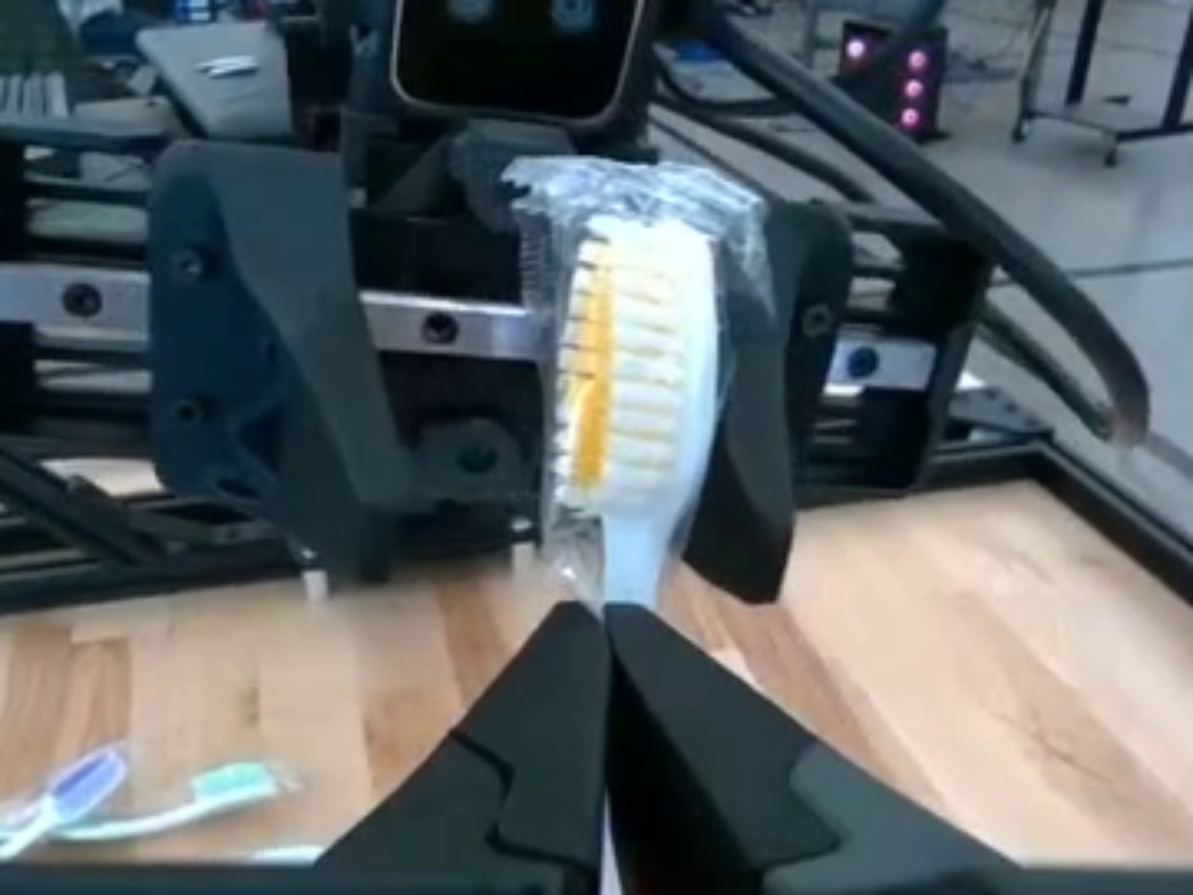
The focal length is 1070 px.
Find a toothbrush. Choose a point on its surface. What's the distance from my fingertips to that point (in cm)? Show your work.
Where the fingertips would meet: at (603, 645), depth ~ 10.9 cm
Toothbrush: at (642, 298), depth ~ 11.5 cm
Ahead = object depth - fingertip depth = 11.5 - 10.9 = 0.6 cm
Right of the fingertips ~ 0.5 cm
Down from the fingertips ~ -3.6 cm
Total distance = sqrt(ahead**2 + right**2 + down**2) = sqrt(0.6**2 + 0.5**2 + (-3.6)**2) = 3.7 cm
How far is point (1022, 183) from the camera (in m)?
4.292
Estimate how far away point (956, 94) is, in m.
5.187
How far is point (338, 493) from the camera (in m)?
0.125
